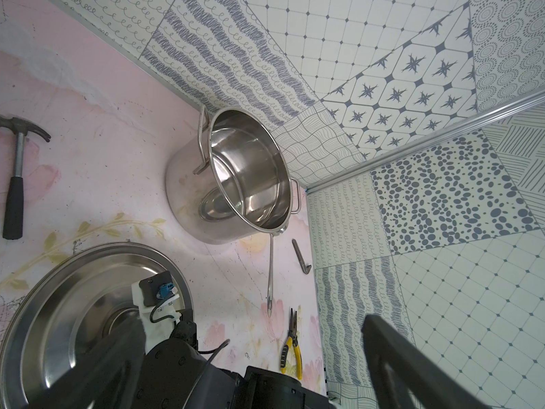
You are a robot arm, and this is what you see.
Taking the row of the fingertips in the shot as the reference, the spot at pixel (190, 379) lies below it.
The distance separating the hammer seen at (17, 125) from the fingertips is 0.448 metres.
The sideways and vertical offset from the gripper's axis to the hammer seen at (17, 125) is 0.346 metres to the left and 0.027 metres up.
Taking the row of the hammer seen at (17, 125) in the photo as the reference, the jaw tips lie below it.
